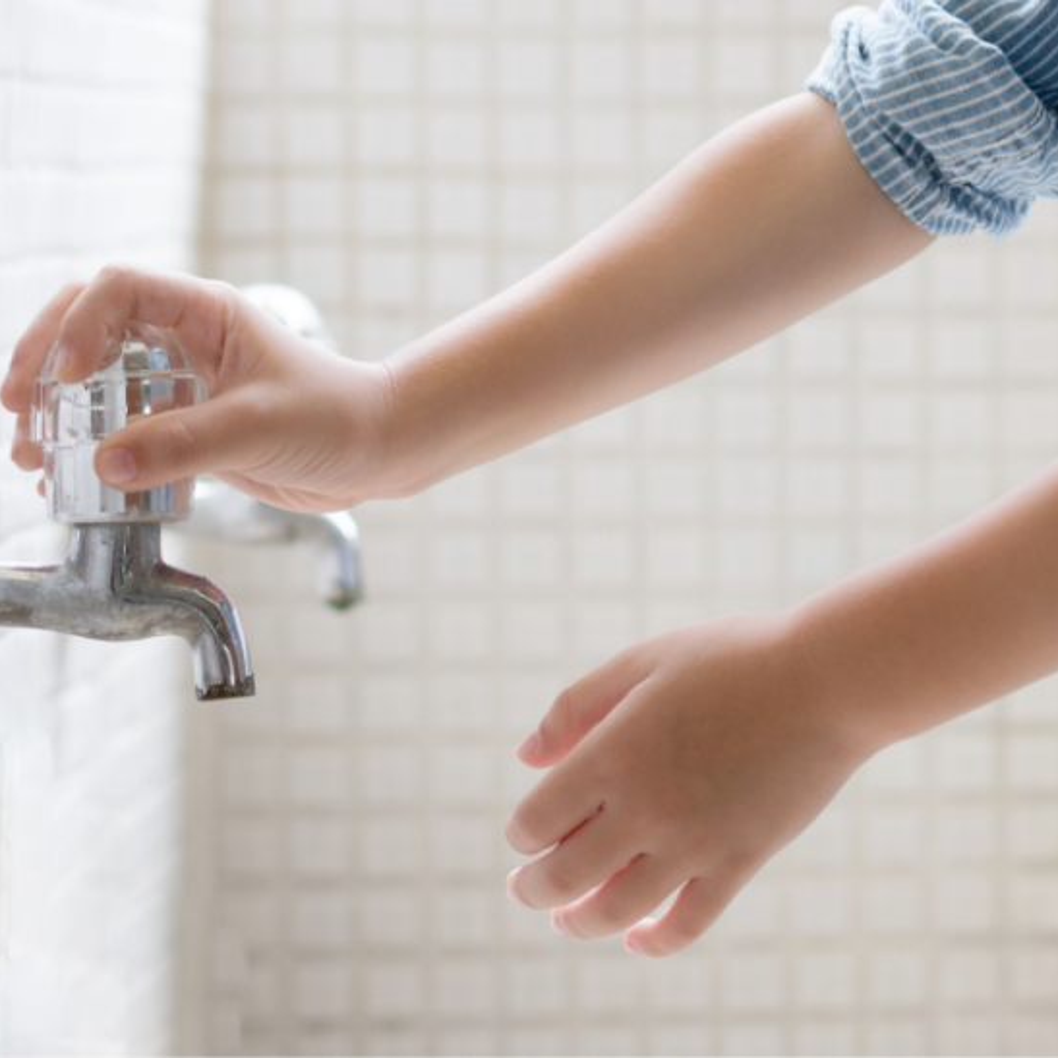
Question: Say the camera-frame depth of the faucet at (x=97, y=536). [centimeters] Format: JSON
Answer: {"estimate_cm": 72.5}

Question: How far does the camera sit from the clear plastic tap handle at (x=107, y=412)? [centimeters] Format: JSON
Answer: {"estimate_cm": 71.1}

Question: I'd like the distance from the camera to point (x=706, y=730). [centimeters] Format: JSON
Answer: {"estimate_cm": 63.4}

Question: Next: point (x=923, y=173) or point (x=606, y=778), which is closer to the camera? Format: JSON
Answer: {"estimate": "point (x=606, y=778)"}

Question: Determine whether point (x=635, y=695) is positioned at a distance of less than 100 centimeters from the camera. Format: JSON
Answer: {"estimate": true}

